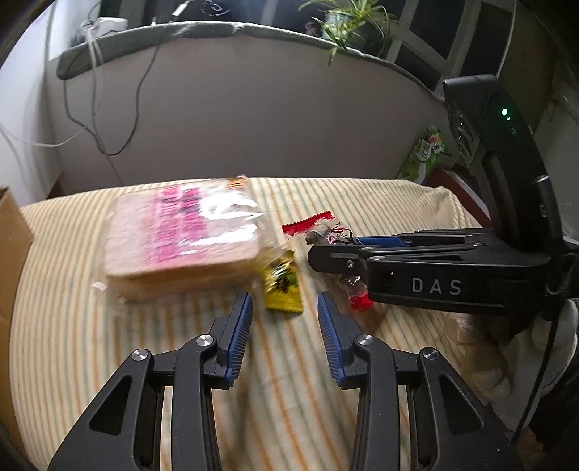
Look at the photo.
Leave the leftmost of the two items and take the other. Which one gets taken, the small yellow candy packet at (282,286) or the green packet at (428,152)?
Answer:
the green packet
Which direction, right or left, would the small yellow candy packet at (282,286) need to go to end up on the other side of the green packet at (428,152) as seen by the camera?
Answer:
right
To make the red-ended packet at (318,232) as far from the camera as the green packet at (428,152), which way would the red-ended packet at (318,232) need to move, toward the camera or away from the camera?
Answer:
away from the camera
